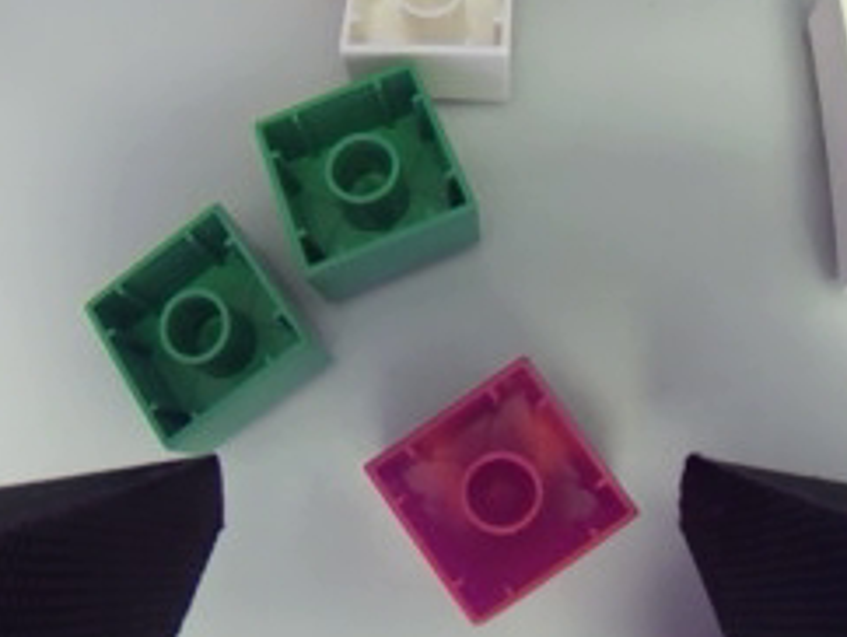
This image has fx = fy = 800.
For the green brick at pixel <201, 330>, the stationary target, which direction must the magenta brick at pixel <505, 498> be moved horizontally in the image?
left
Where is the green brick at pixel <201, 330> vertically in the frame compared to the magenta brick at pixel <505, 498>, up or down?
up
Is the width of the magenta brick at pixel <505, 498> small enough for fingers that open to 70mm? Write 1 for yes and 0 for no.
1
